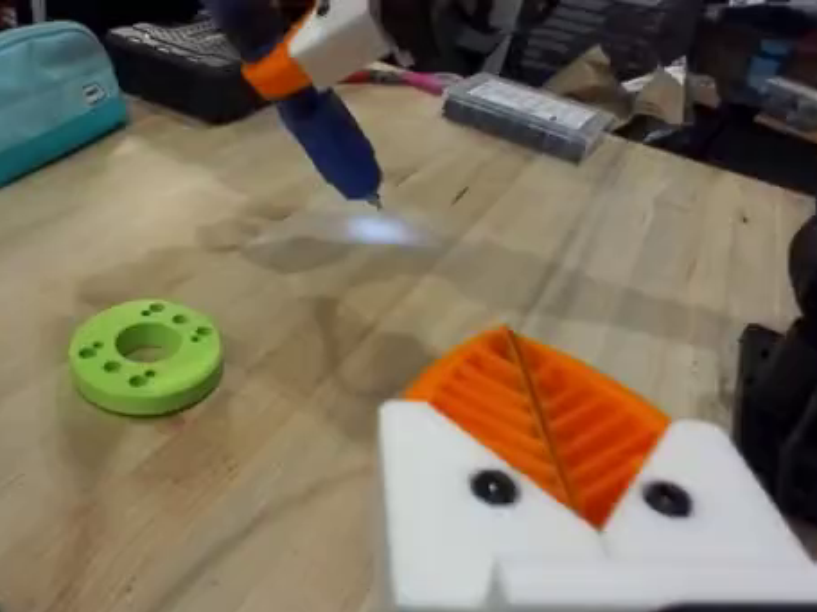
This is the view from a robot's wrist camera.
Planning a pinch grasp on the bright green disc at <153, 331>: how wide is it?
Approximately 8.4 cm.
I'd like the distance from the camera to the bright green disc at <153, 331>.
Approximately 40.8 cm.
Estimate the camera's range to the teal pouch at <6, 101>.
Approximately 54.1 cm.
